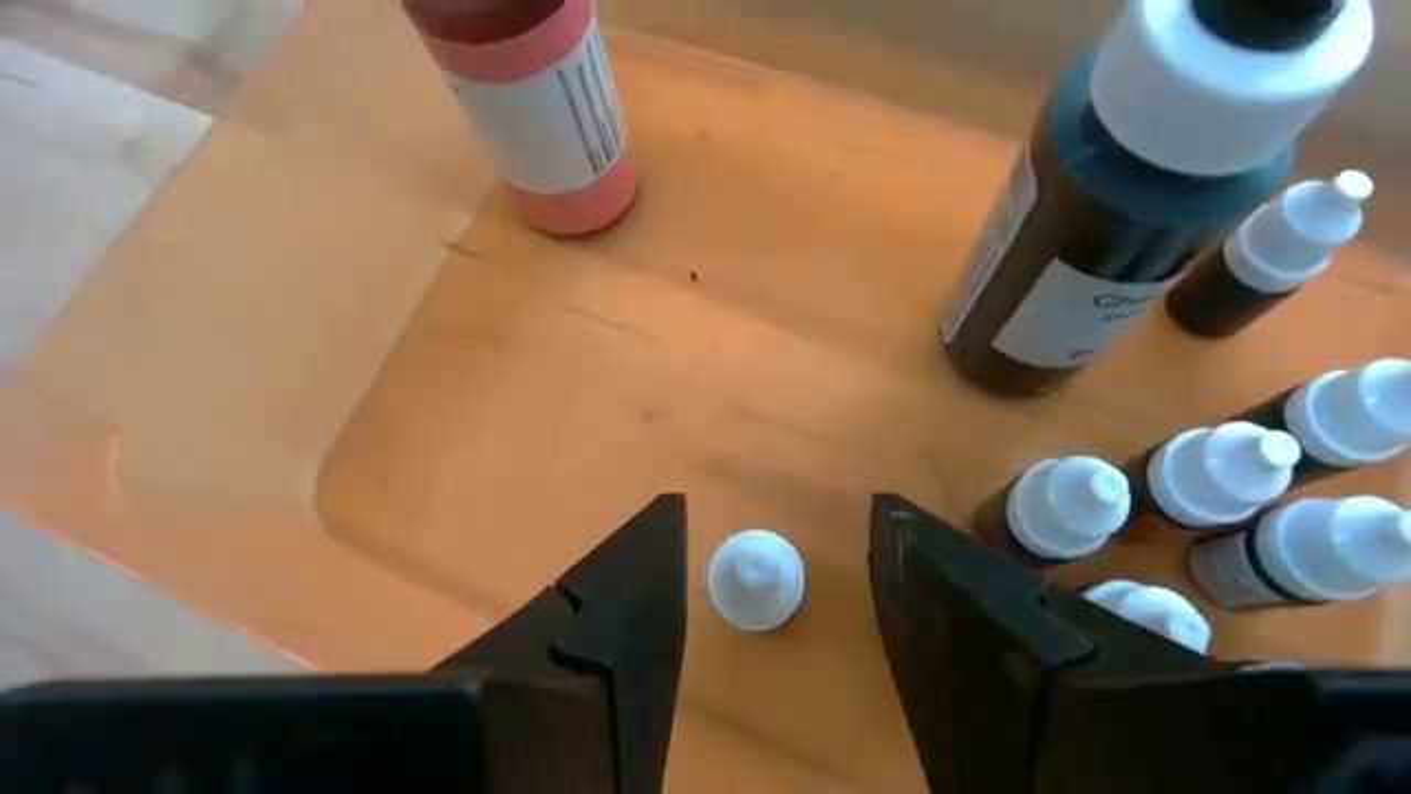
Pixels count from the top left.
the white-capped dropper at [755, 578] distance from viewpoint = 14.0 centimeters.
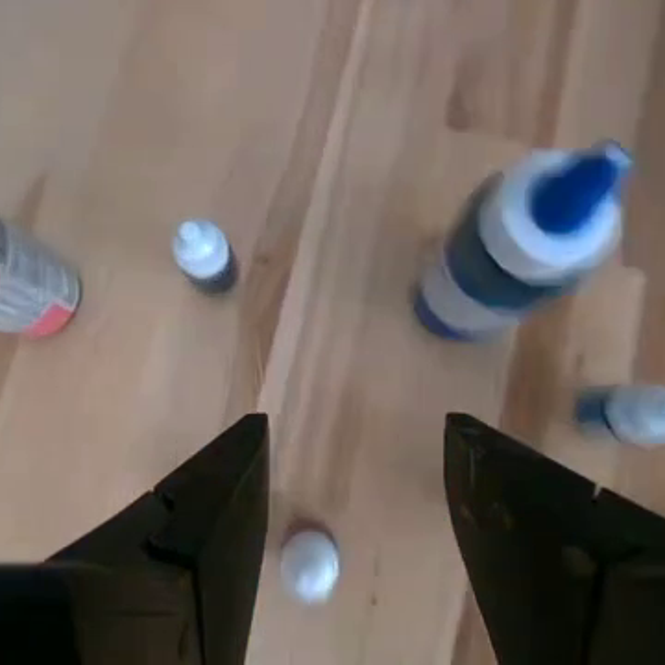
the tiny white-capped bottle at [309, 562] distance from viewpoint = 17.9 centimeters.
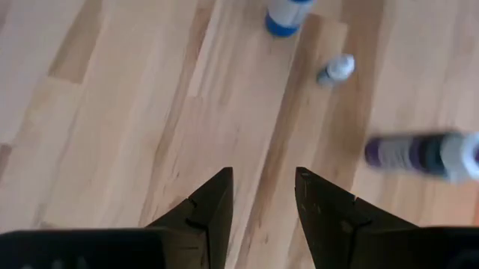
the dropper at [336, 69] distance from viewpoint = 19.7 centimeters.
